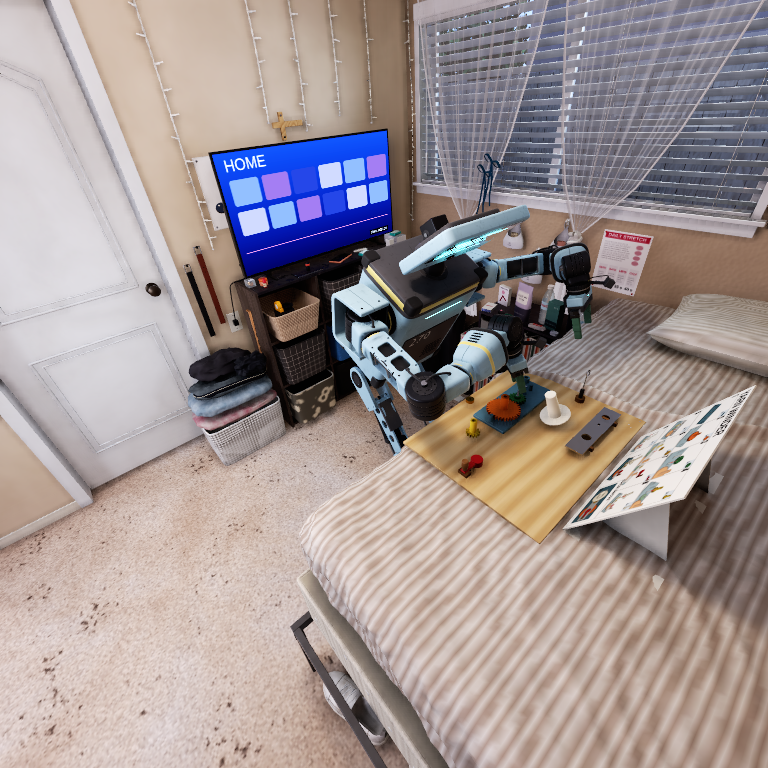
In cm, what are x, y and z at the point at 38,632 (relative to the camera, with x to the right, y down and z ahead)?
(-141.5, 101.8, 157.0)

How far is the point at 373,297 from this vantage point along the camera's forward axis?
1104mm

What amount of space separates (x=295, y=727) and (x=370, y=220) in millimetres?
2422

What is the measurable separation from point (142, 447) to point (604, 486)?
2.349 metres

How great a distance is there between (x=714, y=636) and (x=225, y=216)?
7.213 feet

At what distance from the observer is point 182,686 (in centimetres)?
138.7

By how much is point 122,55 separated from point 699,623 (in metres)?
2.441

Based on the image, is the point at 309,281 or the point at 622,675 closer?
the point at 622,675

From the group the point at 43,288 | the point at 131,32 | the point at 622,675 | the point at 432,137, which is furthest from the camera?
the point at 432,137

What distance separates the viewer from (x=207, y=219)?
1892 mm

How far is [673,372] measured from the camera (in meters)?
1.292

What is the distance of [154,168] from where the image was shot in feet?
5.492

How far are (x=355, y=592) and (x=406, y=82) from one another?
2.682 metres

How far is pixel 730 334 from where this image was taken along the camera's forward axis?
49.76 inches

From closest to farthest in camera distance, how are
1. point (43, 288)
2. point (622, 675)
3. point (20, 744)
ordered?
1. point (622, 675)
2. point (20, 744)
3. point (43, 288)

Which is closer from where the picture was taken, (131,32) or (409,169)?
(131,32)

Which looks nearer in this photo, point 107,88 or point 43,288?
point 107,88

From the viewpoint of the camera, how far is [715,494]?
0.915 meters

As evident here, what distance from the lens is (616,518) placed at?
2.763ft

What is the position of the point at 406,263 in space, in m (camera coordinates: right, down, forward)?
(0.060, -0.322, 1.024)

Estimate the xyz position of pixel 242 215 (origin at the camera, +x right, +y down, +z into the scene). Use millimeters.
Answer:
(-690, -821, 1869)

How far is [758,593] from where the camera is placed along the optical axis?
734 millimetres

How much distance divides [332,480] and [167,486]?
933 millimetres
